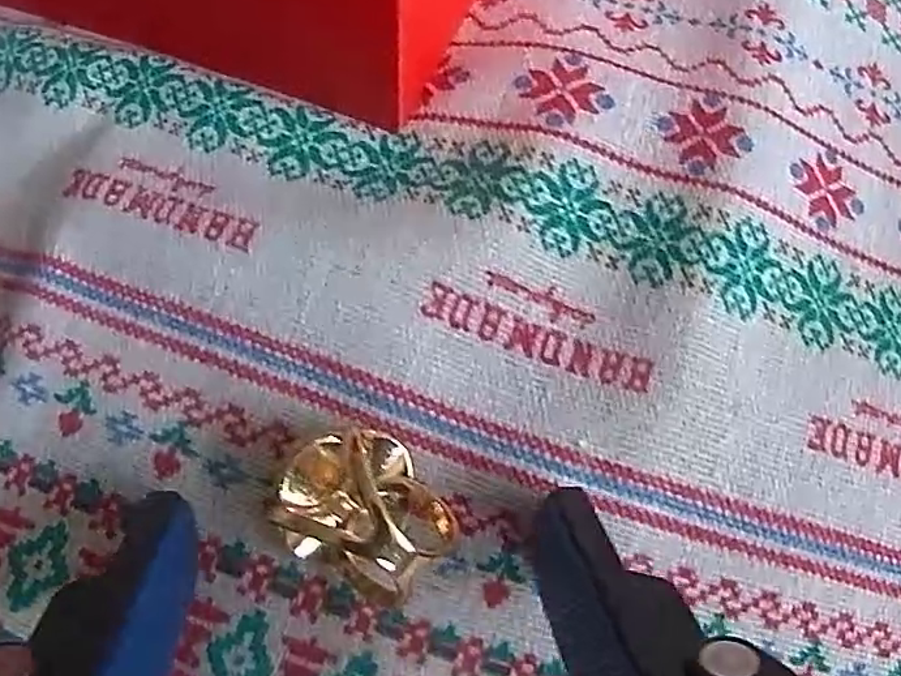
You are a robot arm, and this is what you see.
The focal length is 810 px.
- true width of the gold flower brooch (centimetres): 2.8
- est. distance the gold flower brooch at [360, 513] to the patterned bedspread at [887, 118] (centimetres): 13.9
- the patterned bedspread distance to camera (centimetres): 14.7
